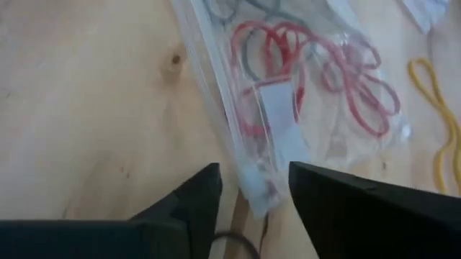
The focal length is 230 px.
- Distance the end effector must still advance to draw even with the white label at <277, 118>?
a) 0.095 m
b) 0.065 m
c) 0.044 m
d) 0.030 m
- d) 0.030 m
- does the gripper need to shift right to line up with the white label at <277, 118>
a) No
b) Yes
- b) Yes
